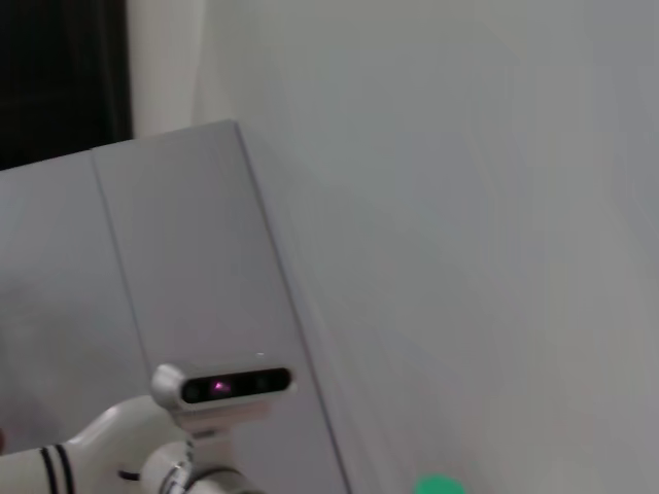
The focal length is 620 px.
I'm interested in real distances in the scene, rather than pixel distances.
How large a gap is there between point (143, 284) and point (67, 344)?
12.9 centimetres

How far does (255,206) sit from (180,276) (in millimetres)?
159

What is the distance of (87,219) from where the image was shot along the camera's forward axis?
930mm

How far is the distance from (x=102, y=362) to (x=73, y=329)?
0.063m

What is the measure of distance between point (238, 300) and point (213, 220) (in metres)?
0.130

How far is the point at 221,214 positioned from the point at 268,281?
0.127m

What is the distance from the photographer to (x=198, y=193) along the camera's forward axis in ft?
3.176

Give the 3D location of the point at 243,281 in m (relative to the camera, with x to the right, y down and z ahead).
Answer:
(-0.141, 0.050, 0.946)

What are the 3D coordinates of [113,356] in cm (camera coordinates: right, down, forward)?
(-31.3, 15.2, 88.3)

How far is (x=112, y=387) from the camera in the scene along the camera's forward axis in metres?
0.871

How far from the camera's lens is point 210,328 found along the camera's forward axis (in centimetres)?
91.6

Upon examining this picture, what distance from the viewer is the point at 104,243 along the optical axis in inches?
36.40

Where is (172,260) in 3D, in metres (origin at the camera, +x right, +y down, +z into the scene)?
(-0.245, 0.019, 0.933)

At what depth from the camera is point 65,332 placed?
2.894ft

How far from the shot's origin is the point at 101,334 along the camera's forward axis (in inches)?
34.99

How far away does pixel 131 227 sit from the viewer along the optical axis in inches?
36.83

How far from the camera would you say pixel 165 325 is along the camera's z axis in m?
0.905

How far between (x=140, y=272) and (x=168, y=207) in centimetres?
10.8
